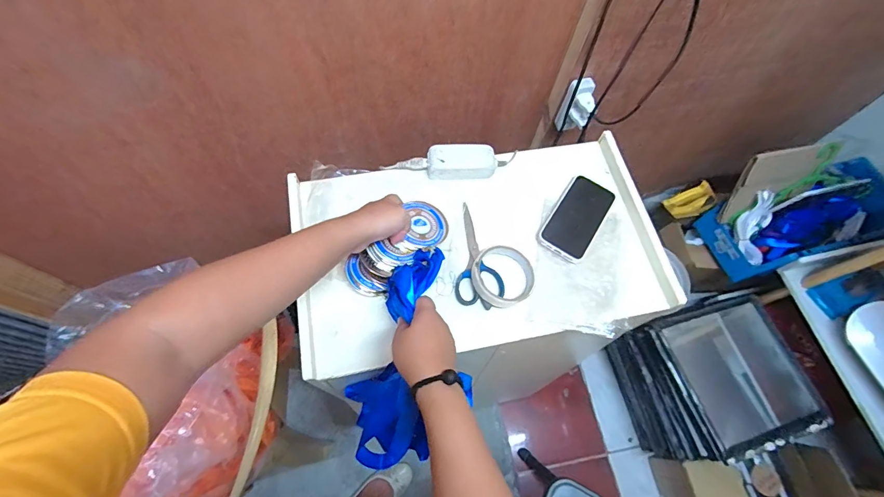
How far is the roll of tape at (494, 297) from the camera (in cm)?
58.0
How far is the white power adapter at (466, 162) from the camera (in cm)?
65.1
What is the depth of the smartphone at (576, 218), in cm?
62.9
